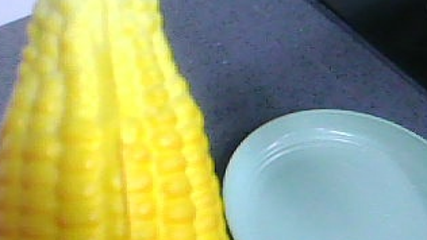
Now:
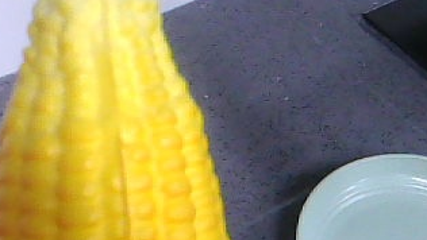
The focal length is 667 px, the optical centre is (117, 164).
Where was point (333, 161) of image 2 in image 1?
[263, 118]
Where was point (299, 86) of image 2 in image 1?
[237, 51]
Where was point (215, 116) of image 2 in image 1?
hidden
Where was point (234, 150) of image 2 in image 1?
hidden
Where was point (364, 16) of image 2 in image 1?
out of view
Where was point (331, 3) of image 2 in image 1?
out of view
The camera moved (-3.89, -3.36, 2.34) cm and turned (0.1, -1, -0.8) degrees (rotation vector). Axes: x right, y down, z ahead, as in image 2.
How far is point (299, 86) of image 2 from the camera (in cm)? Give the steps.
Match in image 1: (237, 51)
Lens distortion: small
With the camera's turn undone = (237, 51) rotated by (-0.1, 1, 0.8) degrees = (251, 54)
Parallax in x = 251 - 299 = -48 px
Pixels from centre = 251 - 117 = 134 px
Depth = (focal length * move right - pixels from centre * move ahead) / parallax = (667 * (-3.89) - 134 * 2.34) / (-48) = (-2594.63 - 313.56) / (-48) = -2908.19 / (-48) = 60.6 cm
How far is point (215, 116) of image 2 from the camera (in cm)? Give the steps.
Match in image 1: hidden, so can't triangulate
Estimated depth: about 58.2 cm
